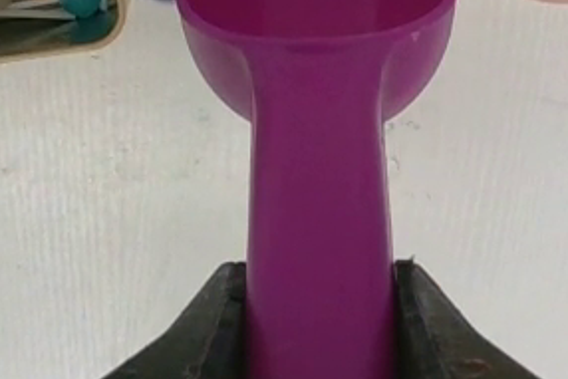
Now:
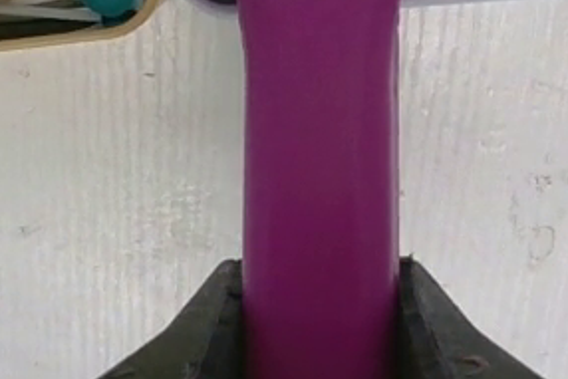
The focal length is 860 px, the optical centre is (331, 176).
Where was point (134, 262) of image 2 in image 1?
[94, 191]
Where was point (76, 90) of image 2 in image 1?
[48, 67]
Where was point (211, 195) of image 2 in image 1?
[150, 141]
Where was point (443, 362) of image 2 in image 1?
on the gripper
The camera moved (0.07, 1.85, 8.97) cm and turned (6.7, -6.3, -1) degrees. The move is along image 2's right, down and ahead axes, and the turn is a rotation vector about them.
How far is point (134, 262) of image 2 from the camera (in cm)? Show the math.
Match in image 1: (94, 191)
Lens distortion: small
Corrected for the turn = (94, 191) rotated by (-6.7, 6.3, 1) degrees = (191, 288)
Disparity in x = 191 - 134 = 57 px
Pixels from centre = 191 - 331 = -140 px
Depth = (focal length * move right - pixels from centre * move ahead) / disparity = (860 * 0.07 - (-140) * 8.97) / 57 = (60.2 - (-1255.8)) / 57 = 1316 / 57 = 23.1 cm
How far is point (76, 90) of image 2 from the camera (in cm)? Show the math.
Match in image 1: (48, 67)
Lens distortion: small
Corrected for the turn = (48, 67) rotated by (-6.7, 6.3, 1) degrees = (152, 166)
Disparity in x = 152 - 76 = 76 px
Pixels from centre = 152 - 331 = -179 px
Depth = (focal length * move right - pixels from centre * move ahead) / disparity = (860 * 0.07 - (-179) * 8.97) / 76 = (60.2 - (-1605.63)) / 76 = 1665.83 / 76 = 21.9 cm
